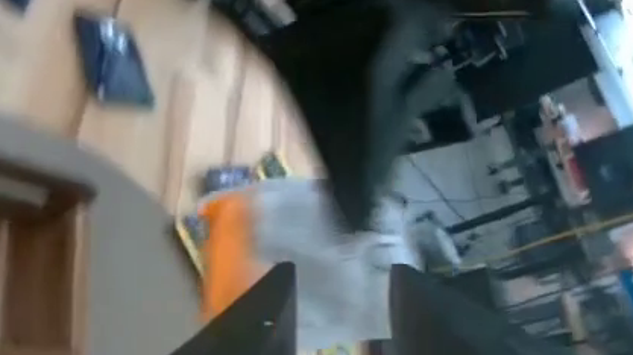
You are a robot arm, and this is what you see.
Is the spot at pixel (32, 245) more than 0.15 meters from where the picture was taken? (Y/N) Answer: Y.
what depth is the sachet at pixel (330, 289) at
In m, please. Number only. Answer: 0.166
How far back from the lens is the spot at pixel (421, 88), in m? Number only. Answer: 0.200
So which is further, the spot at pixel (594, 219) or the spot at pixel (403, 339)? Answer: spot at pixel (594, 219)
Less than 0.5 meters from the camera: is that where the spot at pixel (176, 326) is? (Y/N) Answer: Y.
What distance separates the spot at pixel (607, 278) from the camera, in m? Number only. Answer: 3.022
